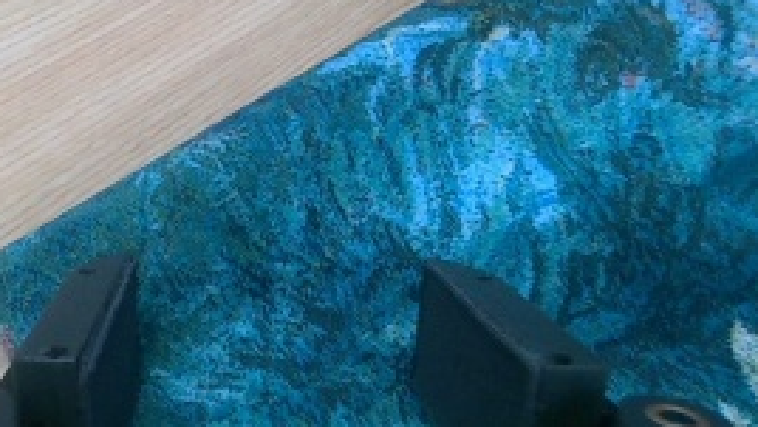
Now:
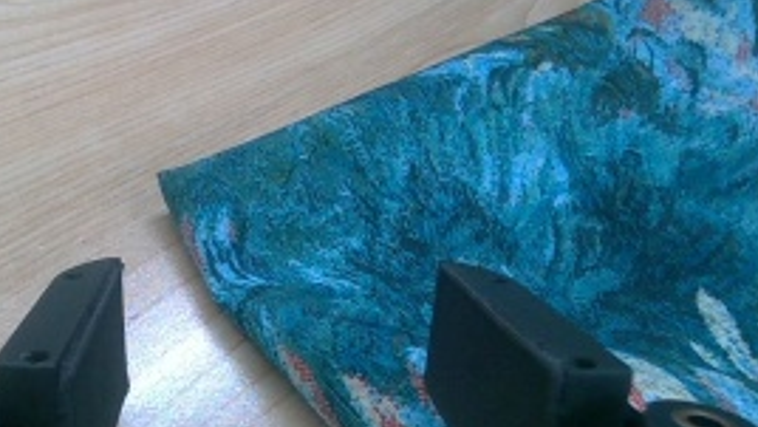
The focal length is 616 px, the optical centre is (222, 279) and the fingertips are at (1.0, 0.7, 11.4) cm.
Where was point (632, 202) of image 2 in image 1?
[653, 210]
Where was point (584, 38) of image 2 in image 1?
out of view
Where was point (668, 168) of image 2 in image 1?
[700, 156]
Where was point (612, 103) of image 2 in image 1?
[608, 68]
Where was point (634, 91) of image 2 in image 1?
[640, 47]
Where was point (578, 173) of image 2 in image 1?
[570, 175]
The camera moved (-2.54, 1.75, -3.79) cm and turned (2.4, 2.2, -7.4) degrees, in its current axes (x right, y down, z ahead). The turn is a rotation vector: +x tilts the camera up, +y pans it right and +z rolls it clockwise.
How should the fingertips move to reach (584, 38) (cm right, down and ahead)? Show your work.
Same point in image 1: out of view, so can't triangulate
Depth by eye ≈ 16.2 cm
Right of the camera = (x − centre x) × depth / focal length = (584 − 222) × 16.2 / 616 = 9.5 cm
Down from the camera = (y − centre y) × depth / focal length = (38 − 279) × 16.2 / 616 = -6.3 cm
From the fingertips = (right, down, depth) − fingertips = (9.5, -6.3, 16.2) − (1.0, 0.7, 11.4) = (8.5, -7.0, 4.8) cm
Between the fingers? no
